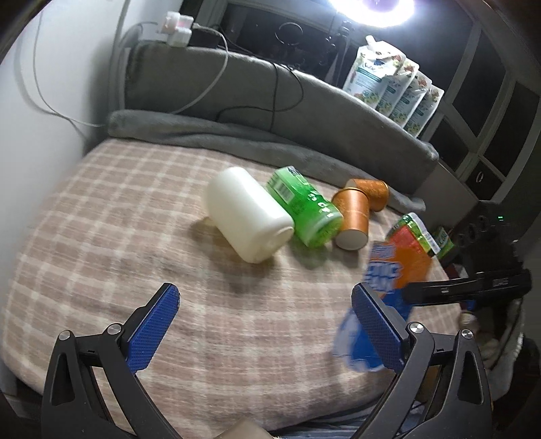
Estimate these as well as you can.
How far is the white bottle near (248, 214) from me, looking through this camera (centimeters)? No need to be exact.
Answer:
~20 cm
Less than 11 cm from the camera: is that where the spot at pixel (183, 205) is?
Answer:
no
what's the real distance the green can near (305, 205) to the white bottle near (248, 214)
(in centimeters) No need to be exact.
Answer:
~9 cm
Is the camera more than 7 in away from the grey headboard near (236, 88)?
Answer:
yes
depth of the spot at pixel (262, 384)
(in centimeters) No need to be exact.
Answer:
~14 cm
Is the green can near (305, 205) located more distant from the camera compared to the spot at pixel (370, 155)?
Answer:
no
